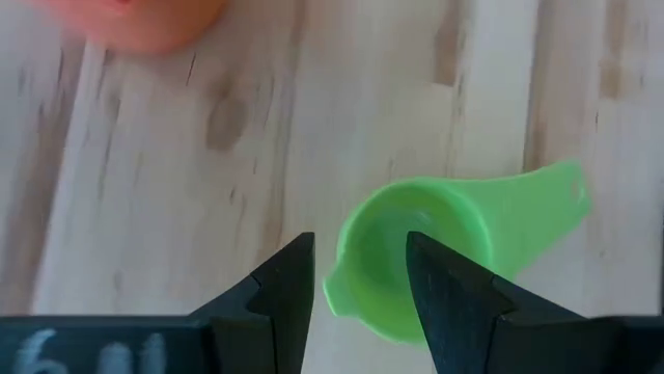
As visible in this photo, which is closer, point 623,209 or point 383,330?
point 383,330

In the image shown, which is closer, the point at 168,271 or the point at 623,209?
the point at 168,271

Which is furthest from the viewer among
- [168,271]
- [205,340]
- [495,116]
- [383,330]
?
[495,116]

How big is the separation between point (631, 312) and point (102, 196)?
0.919 feet

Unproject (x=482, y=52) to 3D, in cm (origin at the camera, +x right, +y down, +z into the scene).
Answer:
(8.1, -7.5, 18.1)

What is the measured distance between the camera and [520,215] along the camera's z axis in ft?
0.474

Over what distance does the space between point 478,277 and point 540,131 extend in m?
0.147

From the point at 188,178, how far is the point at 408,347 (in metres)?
0.133

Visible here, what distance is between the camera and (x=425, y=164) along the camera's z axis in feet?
0.564

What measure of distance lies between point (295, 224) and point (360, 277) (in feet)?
0.136

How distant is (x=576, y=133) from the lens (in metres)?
0.188

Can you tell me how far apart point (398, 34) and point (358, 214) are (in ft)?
0.338

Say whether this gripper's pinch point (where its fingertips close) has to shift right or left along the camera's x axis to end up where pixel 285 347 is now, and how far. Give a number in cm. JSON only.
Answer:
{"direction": "left", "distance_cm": 2.0}

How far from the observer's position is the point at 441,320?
8.0 centimetres

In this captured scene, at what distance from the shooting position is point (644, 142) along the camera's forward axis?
0.195 metres

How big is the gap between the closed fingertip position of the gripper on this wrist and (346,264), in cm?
2.3

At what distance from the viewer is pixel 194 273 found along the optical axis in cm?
15.2

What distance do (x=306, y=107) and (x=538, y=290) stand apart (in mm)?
156

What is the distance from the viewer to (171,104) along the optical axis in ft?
0.504

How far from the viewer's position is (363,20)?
17.1 centimetres

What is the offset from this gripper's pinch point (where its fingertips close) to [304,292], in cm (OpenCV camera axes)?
(-1.7, 0.6, -2.6)

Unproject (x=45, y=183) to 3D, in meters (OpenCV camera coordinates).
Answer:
(-0.125, -0.003, 0.144)

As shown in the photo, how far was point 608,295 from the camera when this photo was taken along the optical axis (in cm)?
18.5

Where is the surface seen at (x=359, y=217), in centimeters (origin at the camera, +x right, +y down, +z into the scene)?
(1.0, 1.1, 13.1)

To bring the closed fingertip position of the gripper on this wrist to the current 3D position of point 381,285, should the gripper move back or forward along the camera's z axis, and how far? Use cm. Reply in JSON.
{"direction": "forward", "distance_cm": 3.9}

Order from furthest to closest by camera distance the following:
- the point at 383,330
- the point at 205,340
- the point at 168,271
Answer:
the point at 168,271 → the point at 383,330 → the point at 205,340
